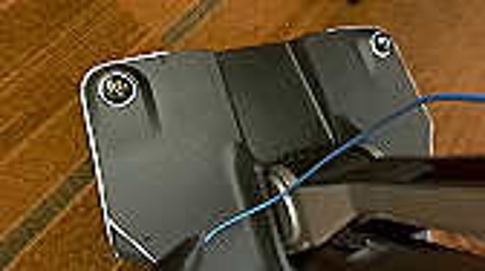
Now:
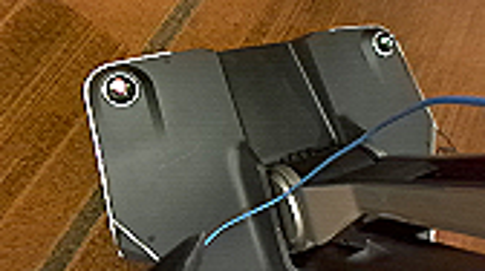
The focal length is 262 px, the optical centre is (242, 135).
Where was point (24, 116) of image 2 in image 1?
[35, 74]
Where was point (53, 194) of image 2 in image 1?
[46, 154]
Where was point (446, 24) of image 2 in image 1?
[459, 65]
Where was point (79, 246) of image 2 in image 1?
[61, 210]
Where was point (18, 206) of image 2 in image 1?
[10, 158]
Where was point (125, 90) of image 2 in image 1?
moved
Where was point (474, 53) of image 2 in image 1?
out of view
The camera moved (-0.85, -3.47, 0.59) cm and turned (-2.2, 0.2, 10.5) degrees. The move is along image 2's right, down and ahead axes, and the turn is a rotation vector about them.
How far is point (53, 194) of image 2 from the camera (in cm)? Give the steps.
Match in image 1: (46, 154)
Lens distortion: small
With the camera's turn undone = (46, 154) rotated by (2.2, -0.2, -10.5) degrees = (51, 179)
Shift in y = 179 − 194 = -15 px
Pixels from centre = 179 − 135 = 44 px
Depth = (focal length × move down − pixels from centre × move ahead) ÷ shift = (262 × (-3.47) − 44 × 0.59) ÷ (-15) = (-909.14 − 25.96) ÷ (-15) = -935.1 ÷ (-15) = 62.3 cm
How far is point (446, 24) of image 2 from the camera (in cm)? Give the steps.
Match in image 1: (459, 65)
Lens distortion: small
With the camera's turn undone = (459, 65) rotated by (2.2, -0.2, -10.5) degrees = (443, 15)
Shift in y = 15 − 24 = -9 px, too small to triangulate
Depth ≈ 105.9 cm
